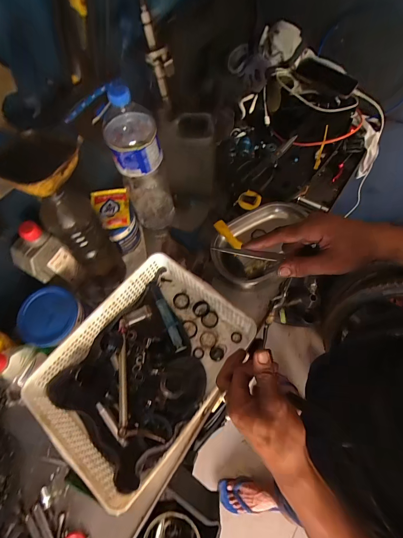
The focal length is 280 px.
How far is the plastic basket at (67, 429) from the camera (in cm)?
48.9
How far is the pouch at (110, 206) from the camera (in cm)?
57.7
